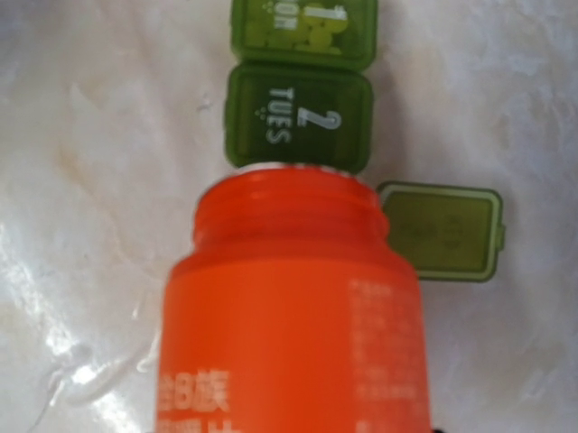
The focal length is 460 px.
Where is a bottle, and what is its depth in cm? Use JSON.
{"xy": [293, 325], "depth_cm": 6.6}
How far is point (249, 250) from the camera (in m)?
0.07
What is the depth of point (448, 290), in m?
0.16
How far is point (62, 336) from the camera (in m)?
0.15
